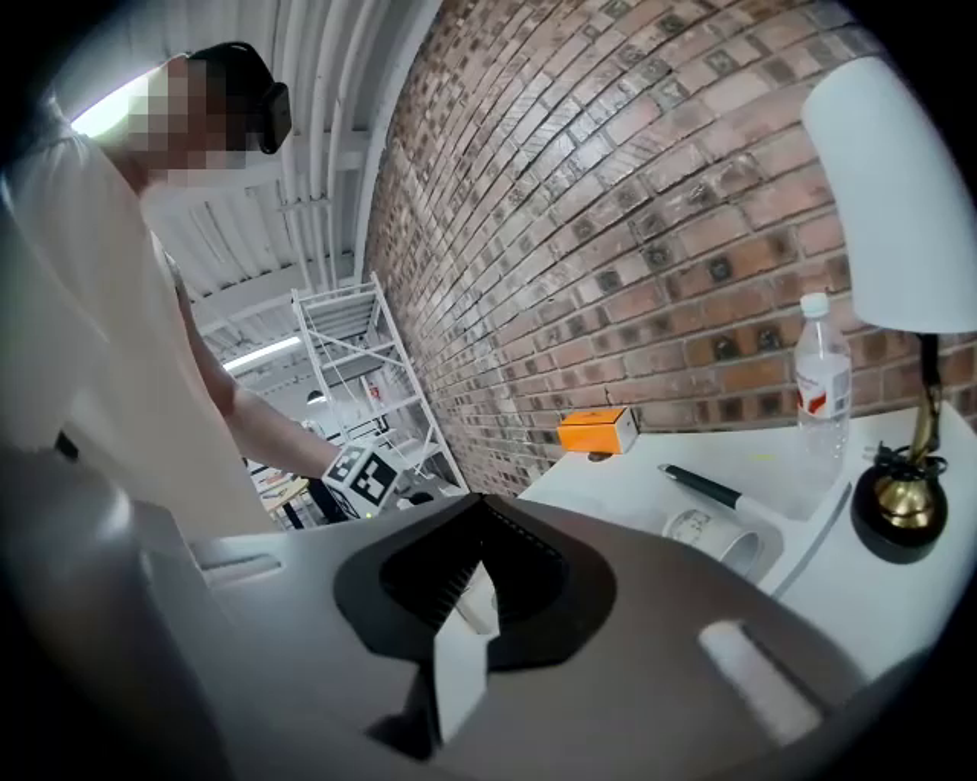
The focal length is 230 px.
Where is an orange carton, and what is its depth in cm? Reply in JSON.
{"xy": [599, 429], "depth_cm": 46.1}
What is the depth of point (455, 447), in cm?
156.3
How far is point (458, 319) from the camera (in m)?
0.925
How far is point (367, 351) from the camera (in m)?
1.408
